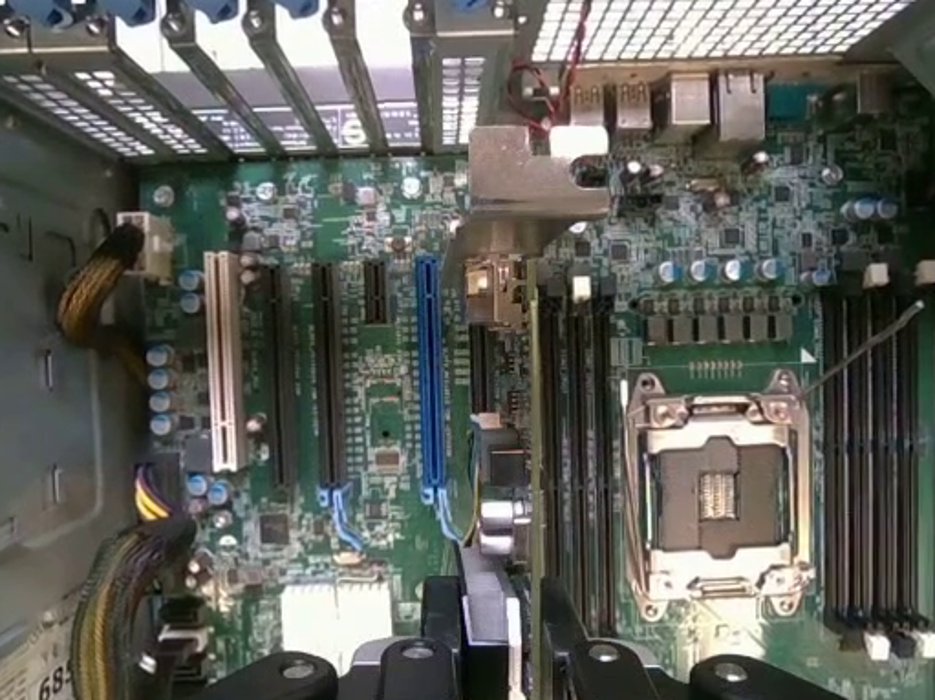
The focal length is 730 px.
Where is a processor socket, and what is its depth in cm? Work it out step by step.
Location: (718, 463)
Edges: (717, 395), (722, 596)
Apparent size = sqrt((722 - 717)^2 + (596 - 395)^2) = 201 px
Actual size ≈ 8.2 cm
Depth = focal length * actual size / apparent size = 730 * 8.2 / 201 = 29.8 cm
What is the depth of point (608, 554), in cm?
29.2
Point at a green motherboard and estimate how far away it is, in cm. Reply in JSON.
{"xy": [273, 540], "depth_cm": 29.4}
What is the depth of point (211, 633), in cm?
29.8
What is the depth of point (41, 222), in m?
0.234
